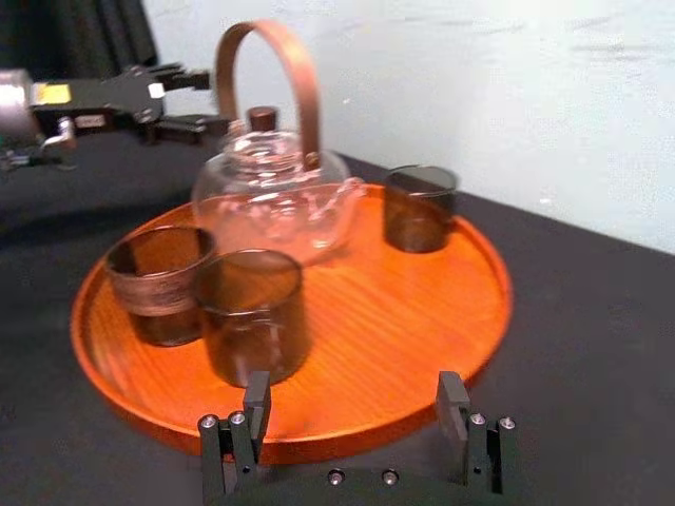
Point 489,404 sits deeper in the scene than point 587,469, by 1.4 inches.
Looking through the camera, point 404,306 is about 12.4 inches away.
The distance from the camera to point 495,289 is 12.8 inches.
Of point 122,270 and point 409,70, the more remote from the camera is point 409,70.
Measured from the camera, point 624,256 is 14.6 inches away.
